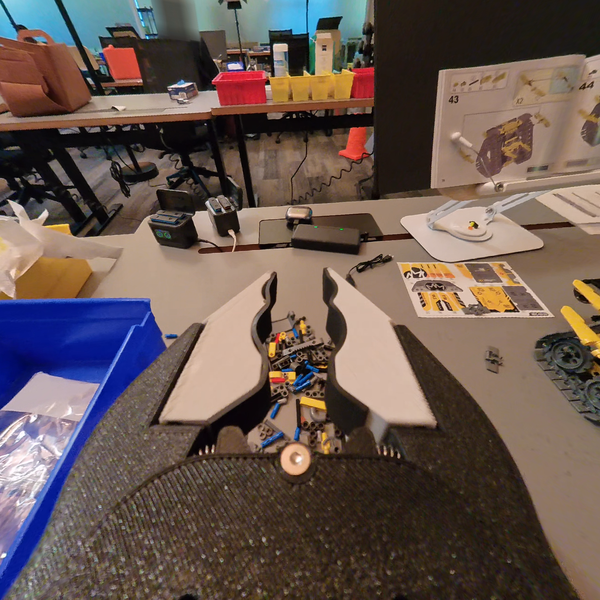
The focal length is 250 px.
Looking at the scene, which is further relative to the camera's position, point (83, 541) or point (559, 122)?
point (559, 122)

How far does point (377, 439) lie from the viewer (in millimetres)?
64

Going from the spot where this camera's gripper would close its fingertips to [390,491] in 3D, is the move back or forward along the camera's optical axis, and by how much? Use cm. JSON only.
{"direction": "back", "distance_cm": 10.5}

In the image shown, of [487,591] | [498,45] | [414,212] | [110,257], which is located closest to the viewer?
[487,591]

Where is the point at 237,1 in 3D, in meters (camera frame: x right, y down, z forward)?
(-0.729, -3.451, 2.912)

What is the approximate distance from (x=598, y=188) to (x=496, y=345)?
666 millimetres

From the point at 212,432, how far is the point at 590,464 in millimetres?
365

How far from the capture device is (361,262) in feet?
1.429

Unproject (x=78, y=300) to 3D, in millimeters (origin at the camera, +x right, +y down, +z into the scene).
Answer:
(-227, 1, 258)

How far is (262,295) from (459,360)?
1.012 feet

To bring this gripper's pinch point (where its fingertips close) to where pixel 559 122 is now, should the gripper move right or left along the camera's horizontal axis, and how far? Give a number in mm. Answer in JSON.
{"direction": "right", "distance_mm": 330}

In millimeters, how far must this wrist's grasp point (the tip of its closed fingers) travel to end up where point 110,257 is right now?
503

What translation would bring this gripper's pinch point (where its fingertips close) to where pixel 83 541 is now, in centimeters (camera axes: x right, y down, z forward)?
(-3.7, 5.6, -10.9)

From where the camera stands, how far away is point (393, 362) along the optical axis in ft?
0.262

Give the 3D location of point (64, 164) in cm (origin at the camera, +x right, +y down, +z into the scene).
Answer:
(-160.3, -92.1, 171.2)

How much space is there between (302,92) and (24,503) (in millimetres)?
1744

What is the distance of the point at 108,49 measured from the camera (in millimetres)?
3010

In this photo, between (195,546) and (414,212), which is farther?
(414,212)

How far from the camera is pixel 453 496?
0.154ft

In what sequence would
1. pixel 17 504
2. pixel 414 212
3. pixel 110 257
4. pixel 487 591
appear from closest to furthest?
pixel 487 591, pixel 17 504, pixel 110 257, pixel 414 212

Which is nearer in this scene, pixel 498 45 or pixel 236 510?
pixel 236 510

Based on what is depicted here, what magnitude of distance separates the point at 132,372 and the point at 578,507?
412 mm

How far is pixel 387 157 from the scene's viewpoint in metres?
0.318

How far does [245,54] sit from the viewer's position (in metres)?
3.710

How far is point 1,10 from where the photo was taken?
346.8cm

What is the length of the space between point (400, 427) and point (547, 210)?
76.9 cm

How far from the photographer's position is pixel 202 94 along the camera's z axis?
171.4 centimetres
